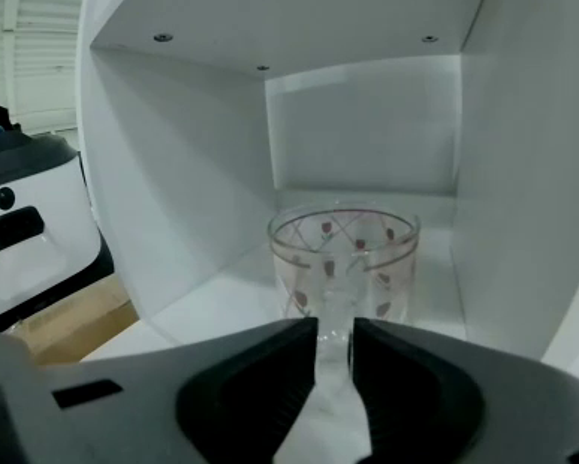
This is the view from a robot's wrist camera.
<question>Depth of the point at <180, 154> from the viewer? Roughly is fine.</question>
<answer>21 centimeters</answer>
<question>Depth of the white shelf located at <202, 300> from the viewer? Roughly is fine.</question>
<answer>23 centimeters</answer>
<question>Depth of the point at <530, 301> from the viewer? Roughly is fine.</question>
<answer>5 centimeters</answer>
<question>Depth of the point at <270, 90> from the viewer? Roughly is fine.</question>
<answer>31 centimeters</answer>
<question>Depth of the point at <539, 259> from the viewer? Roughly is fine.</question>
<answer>5 centimeters</answer>
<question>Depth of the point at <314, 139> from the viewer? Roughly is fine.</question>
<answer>30 centimeters</answer>
